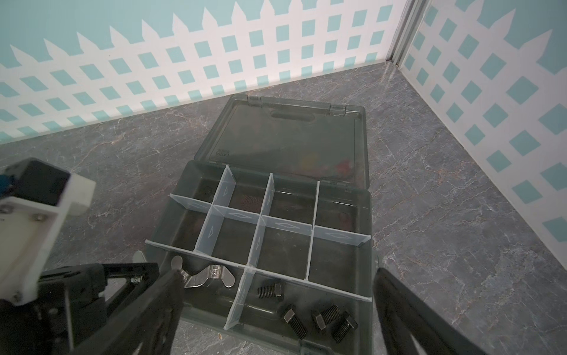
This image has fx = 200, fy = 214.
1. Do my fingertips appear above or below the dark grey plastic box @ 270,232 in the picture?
In the picture, the fingertips are below the dark grey plastic box @ 270,232.
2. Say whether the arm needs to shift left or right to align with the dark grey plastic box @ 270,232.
Easy: left.
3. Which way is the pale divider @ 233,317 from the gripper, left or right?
Left, no doubt.
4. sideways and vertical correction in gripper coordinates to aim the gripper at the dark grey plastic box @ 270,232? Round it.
Shift 1 inch left and 5 inches down.
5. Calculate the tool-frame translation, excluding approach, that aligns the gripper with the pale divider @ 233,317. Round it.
You'd move 2 inches left and 6 inches down.
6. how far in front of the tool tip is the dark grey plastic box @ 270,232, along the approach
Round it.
7 inches more.
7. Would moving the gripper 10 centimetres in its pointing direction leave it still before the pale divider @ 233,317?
No
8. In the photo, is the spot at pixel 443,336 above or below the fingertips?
The spot at pixel 443,336 appears below the fingertips in the photo.
